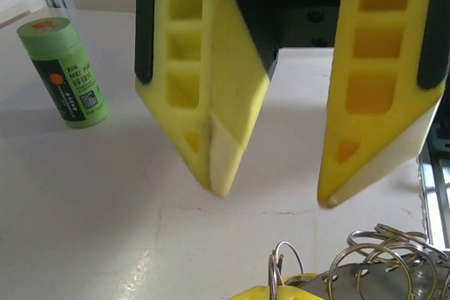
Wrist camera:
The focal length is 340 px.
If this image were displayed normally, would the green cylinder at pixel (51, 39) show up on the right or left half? left
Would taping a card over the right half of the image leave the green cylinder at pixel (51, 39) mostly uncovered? yes
